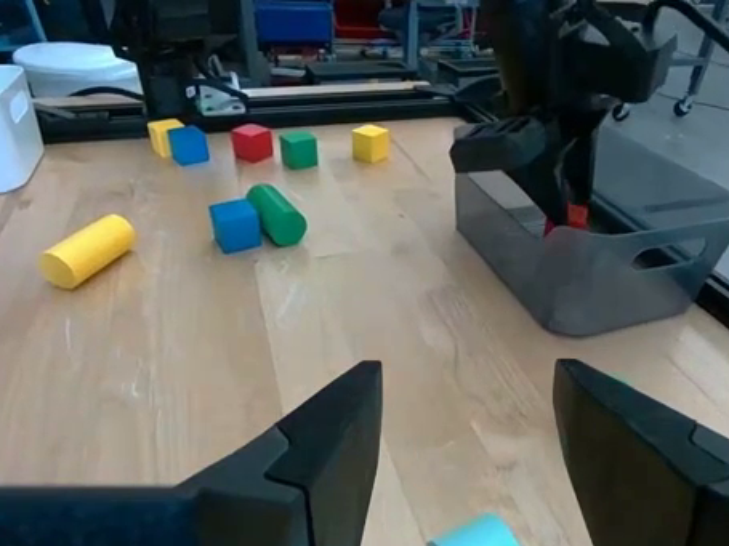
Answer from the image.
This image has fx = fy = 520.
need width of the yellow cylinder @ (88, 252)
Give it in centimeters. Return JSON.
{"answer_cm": 3.2}
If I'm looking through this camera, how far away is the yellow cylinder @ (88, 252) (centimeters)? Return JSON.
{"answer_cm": 35.8}
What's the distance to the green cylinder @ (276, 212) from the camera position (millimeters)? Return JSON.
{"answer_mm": 408}
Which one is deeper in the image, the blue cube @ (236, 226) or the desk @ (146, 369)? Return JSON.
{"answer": "blue cube"}
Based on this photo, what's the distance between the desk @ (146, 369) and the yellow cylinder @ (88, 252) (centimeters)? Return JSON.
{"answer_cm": 11.7}
